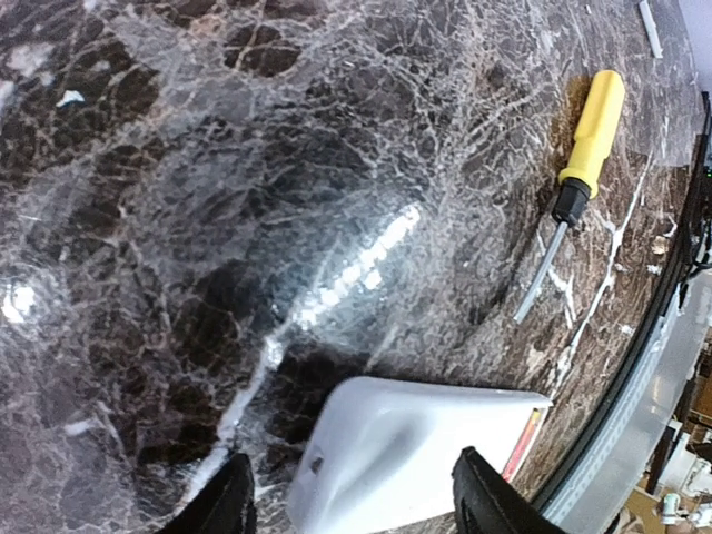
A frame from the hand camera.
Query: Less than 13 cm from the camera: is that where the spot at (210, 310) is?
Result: Yes
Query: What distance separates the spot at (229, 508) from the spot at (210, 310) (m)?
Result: About 0.048 m
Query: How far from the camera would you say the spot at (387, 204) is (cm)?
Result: About 11.0 cm
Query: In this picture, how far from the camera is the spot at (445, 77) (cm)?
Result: About 11.2 cm
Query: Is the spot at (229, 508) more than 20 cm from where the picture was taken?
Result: No
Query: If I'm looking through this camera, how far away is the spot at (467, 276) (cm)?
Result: About 13.3 cm
